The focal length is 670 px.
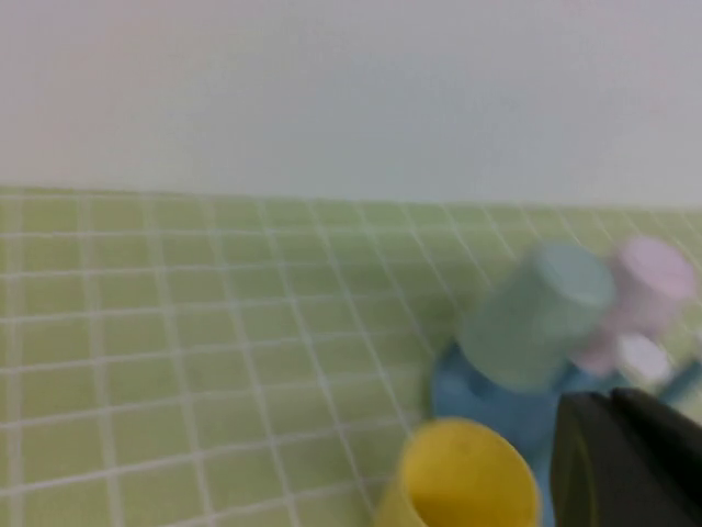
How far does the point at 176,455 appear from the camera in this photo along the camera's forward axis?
1.341 ft

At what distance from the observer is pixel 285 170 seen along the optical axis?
61.8cm

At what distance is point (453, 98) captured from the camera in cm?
61.8

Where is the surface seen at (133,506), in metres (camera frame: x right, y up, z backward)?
(-0.123, -0.133, -0.378)

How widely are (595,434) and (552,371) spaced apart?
0.337 meters

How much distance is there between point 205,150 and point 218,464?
282 mm

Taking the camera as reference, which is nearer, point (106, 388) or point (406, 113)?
point (106, 388)

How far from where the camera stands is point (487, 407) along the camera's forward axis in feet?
1.540

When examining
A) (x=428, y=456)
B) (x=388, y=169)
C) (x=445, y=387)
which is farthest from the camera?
(x=388, y=169)

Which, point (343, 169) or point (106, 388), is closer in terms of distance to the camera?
point (106, 388)

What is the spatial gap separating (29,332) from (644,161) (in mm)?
653

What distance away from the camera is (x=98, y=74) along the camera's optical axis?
0.503 metres

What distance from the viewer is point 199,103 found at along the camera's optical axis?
0.546 metres

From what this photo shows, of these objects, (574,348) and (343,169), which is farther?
(343,169)

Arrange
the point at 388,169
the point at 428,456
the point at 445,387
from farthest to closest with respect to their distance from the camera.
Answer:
the point at 388,169
the point at 445,387
the point at 428,456

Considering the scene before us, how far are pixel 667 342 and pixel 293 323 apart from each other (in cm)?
34.5

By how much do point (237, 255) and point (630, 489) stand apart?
494 millimetres

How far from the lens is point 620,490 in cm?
8.1

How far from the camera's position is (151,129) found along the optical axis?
1.801ft

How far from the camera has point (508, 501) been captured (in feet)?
1.199

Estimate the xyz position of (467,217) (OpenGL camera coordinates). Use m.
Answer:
(0.119, 0.055, -0.688)

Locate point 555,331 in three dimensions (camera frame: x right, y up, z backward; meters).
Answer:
(0.120, -0.035, -0.395)

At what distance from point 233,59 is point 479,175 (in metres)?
0.291
